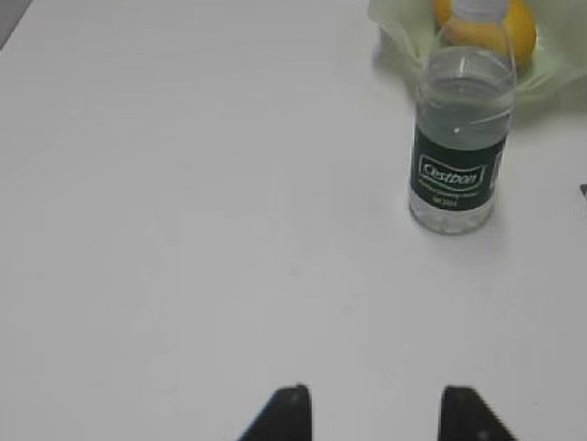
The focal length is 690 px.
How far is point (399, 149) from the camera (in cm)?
53.5
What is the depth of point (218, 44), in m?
0.623
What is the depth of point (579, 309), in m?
0.436
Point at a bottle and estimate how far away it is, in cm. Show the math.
Pixel: (468, 79)
Opposite edges: (419, 93), (512, 104)
Span in the image = √((512 - 419)² + (104 - 93)²) = 94 px
True span ≈ 5.5 cm
Distance from the camera = focal length · true span / span in the image = 690 · 5.5 / 94 = 40.4 cm
